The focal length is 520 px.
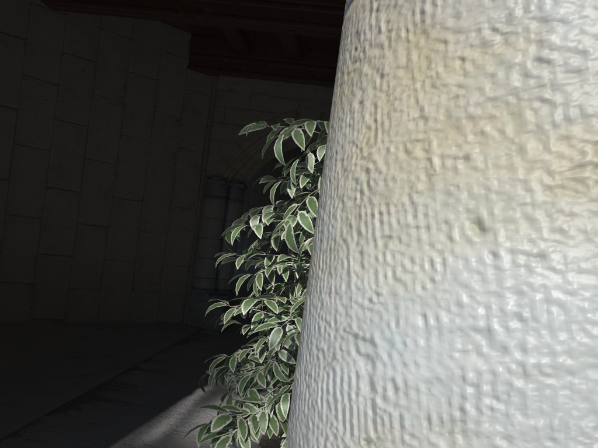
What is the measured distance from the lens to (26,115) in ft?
16.4

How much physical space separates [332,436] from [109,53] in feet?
19.4

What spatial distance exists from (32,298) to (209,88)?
3022mm

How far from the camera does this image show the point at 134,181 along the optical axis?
223 inches

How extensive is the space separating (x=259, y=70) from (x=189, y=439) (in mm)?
4236

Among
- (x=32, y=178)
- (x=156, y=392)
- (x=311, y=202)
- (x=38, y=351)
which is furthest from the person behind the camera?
(x=32, y=178)

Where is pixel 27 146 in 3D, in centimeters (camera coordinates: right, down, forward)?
(-264, -99, 503)

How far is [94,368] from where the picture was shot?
3.94 m

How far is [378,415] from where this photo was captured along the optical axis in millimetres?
200

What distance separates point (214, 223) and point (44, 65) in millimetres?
2308

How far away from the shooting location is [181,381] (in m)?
3.93

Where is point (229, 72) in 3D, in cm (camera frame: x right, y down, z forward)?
(-79, -198, 584)

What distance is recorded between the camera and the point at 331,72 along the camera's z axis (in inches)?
226

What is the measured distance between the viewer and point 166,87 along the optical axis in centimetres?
577

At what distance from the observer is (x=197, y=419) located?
3.20m

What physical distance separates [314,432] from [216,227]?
5.82 meters

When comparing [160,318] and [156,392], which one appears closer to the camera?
[156,392]

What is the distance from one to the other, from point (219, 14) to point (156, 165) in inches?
79.0

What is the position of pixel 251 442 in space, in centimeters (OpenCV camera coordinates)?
(-27, 112, 297)

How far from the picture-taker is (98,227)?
5.49 meters

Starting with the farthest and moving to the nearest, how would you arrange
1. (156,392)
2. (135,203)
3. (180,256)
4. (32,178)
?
(180,256) → (135,203) → (32,178) → (156,392)

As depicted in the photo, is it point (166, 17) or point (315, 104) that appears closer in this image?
point (166, 17)
